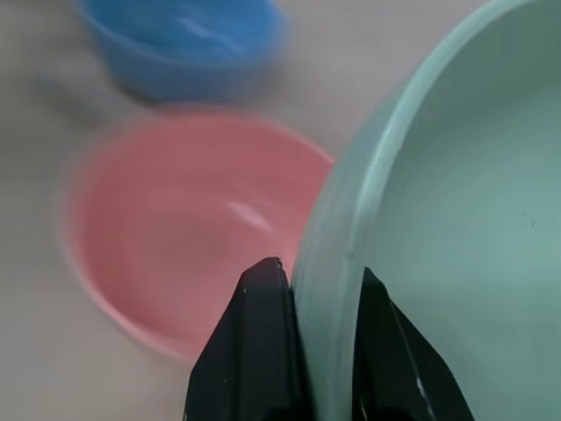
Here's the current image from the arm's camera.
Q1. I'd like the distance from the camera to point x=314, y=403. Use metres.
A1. 0.064 metres

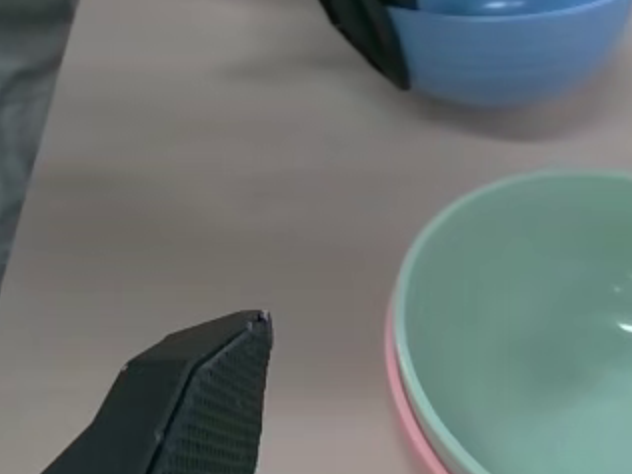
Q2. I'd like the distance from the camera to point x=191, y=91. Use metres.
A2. 0.358 metres

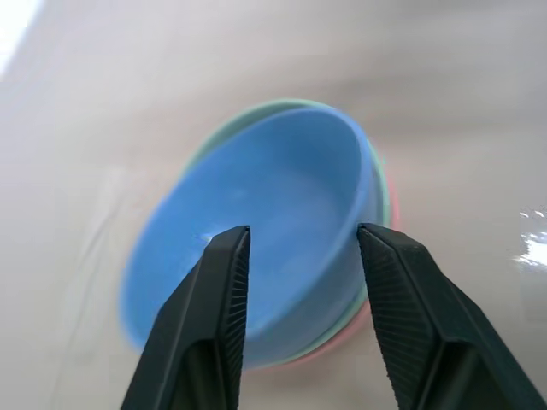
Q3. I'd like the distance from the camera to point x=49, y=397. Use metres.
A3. 0.283 metres

